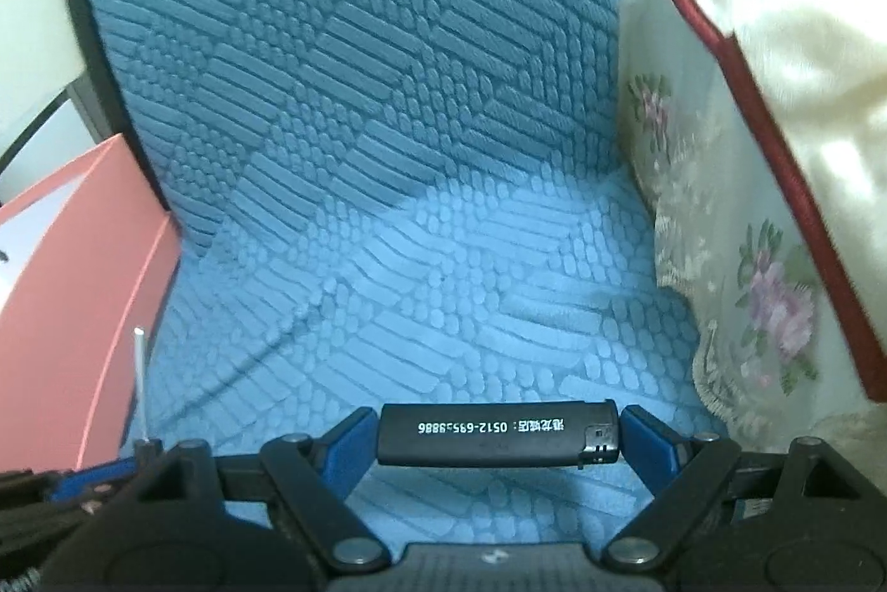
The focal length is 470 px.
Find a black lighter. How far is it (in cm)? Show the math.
Pixel: (497, 435)
Edge pixels: (498, 403), (499, 467)
Apparent span = √((499 − 498)² + (467 − 403)²) = 64 px
Physical span ≈ 2.0 cm
Distance from the camera = focal length × physical span ÷ apparent span = 470 × 2.0 ÷ 64 = 14.7 cm
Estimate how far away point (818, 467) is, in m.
0.07
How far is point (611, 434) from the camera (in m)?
0.13
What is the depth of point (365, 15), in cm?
24.3
